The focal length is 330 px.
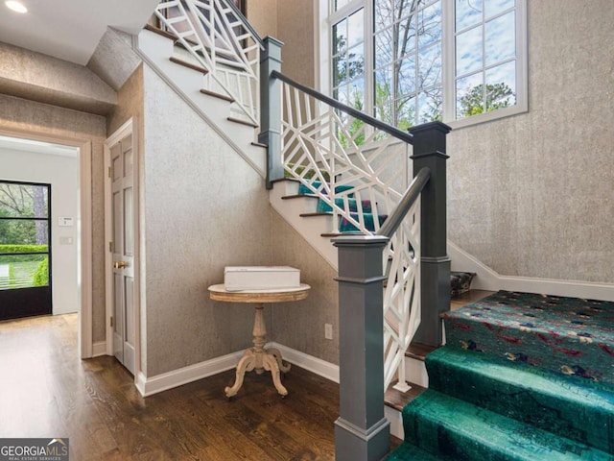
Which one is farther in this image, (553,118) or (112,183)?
(112,183)

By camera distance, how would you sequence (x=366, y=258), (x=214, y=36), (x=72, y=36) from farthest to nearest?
(x=214, y=36)
(x=72, y=36)
(x=366, y=258)

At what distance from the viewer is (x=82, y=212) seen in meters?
3.02

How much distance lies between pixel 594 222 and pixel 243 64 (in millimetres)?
2978

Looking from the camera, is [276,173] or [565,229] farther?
[276,173]

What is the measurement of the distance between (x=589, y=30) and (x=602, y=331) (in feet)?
6.53

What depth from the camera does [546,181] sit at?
2.38 m

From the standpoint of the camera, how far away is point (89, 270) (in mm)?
3041

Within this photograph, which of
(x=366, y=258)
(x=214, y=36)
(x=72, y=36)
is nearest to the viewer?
(x=366, y=258)

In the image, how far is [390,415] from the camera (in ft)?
5.28

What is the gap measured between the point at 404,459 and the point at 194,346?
67.1 inches

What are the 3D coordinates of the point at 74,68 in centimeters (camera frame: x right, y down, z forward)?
(-187, -130, 264)

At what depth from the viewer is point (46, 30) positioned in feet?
7.09

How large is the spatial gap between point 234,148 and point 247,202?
0.46 metres

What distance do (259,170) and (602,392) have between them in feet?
8.39

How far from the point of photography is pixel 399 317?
169cm

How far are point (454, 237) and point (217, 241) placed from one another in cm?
202

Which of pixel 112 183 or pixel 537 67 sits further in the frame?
pixel 112 183

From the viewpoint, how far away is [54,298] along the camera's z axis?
4977 mm

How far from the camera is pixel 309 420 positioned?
1956mm

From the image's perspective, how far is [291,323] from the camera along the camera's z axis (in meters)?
2.82

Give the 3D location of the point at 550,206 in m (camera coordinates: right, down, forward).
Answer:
(1.75, -0.17, 2.37)

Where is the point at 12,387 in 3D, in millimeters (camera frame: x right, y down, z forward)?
(-2147, 1145, 2404)
